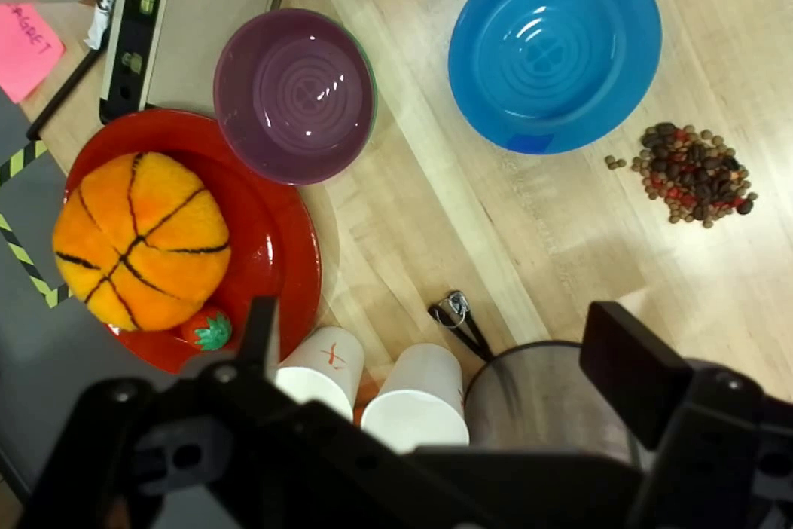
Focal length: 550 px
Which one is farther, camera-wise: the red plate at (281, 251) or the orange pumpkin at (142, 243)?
The red plate
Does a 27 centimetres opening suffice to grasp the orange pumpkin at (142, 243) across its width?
Yes
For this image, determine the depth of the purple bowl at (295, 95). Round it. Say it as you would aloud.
Forty-three centimetres
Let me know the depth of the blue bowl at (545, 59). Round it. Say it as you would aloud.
Thirty-seven centimetres
